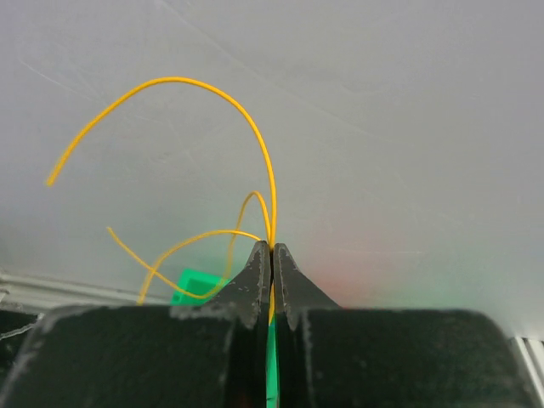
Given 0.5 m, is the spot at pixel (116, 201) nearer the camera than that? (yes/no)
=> Yes.
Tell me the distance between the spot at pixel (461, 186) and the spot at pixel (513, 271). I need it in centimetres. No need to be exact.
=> 16 cm.
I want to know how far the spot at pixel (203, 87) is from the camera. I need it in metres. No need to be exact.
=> 0.23 m.
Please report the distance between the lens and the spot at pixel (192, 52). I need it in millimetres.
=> 208 mm.
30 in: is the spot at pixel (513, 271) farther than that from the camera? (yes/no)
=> No.
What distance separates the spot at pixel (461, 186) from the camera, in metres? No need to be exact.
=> 0.27 m.
